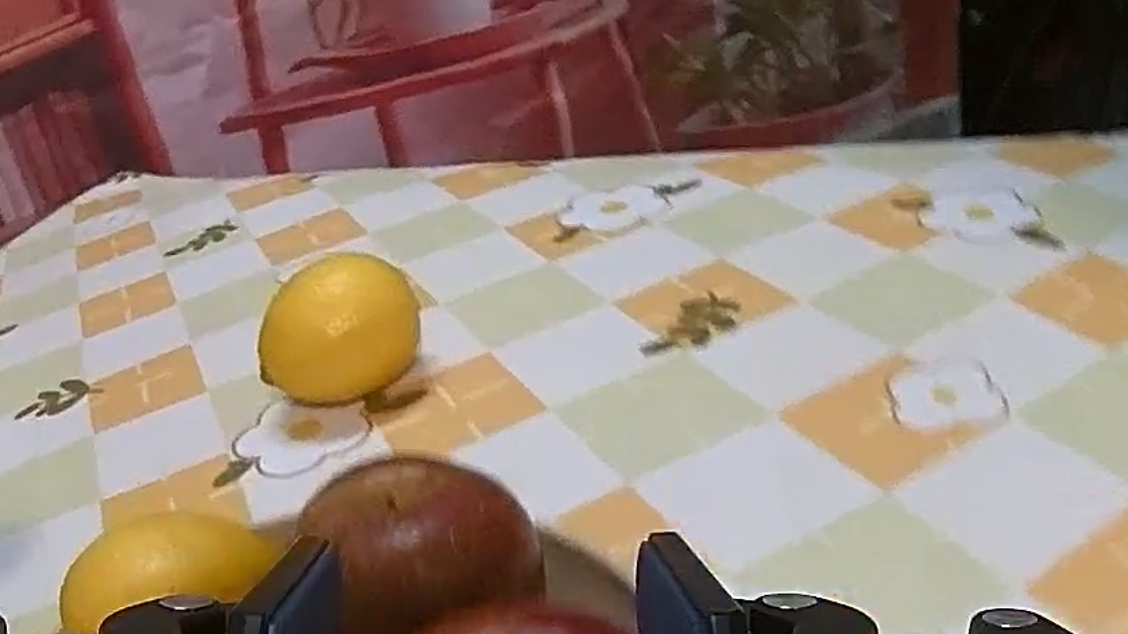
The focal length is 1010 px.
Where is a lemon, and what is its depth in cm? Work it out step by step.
Position in the image: (343, 323)
Opposite edges: (259, 329), (418, 329)
Apparent size = 418 − 259 = 159 px
Real size ≈ 6.0 cm
Distance = focal length × real size ÷ apparent size = 1010 × 6.0 ÷ 159 = 38.1 cm
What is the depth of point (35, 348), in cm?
51.2
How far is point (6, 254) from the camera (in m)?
0.669
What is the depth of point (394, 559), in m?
0.213
